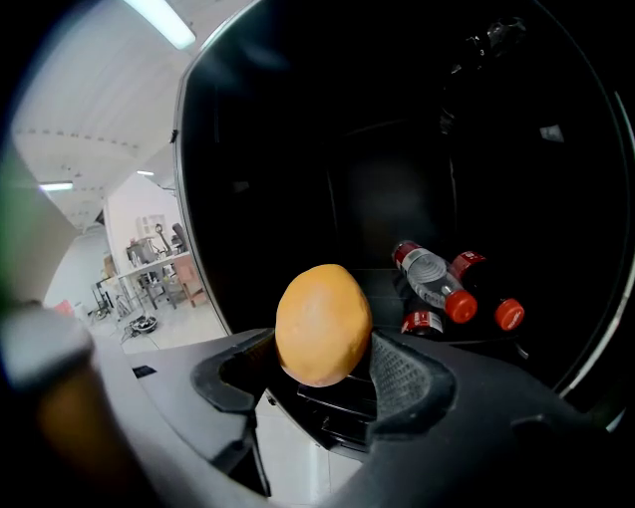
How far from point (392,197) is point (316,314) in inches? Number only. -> 13.3
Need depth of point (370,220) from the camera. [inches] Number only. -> 13.8
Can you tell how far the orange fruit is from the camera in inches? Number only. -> 2.5
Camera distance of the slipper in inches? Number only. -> Slipper not found.
